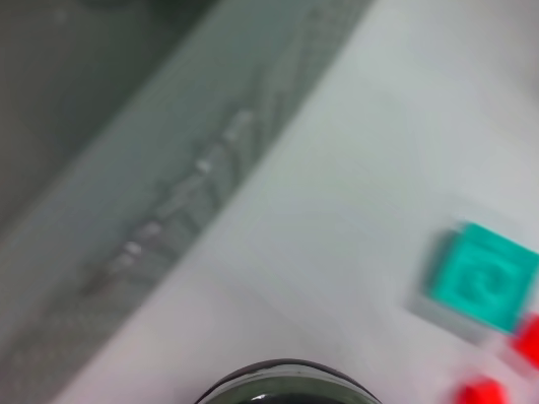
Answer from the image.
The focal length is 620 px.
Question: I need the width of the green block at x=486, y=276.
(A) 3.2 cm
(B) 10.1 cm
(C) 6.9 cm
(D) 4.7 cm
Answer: A

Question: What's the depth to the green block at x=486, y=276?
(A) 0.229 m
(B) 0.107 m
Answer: A

